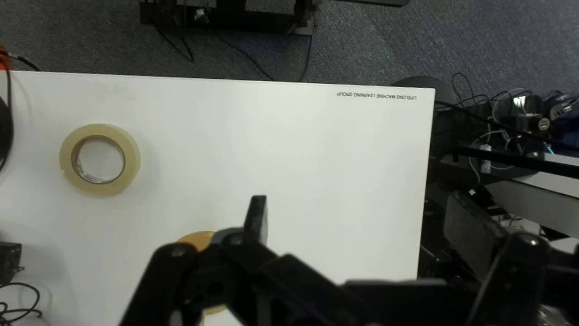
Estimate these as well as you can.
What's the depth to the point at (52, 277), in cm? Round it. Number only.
59

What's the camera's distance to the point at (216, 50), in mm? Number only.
1261

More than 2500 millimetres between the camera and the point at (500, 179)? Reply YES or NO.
NO

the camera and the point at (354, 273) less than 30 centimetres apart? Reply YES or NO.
NO

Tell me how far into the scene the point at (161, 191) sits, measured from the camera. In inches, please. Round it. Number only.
23

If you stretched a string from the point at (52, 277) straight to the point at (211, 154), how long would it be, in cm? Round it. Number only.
36

